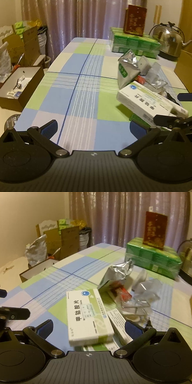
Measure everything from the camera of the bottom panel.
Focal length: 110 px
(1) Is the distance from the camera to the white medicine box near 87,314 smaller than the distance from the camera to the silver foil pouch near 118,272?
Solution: yes
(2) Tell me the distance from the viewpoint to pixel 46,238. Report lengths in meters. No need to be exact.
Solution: About 1.06 m from the camera.
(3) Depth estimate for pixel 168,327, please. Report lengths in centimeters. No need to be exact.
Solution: That's 23 cm.
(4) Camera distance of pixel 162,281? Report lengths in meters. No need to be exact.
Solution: I'd estimate 0.39 m.
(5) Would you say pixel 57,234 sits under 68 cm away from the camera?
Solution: no
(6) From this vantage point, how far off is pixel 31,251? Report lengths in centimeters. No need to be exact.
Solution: I'd say 94 cm.
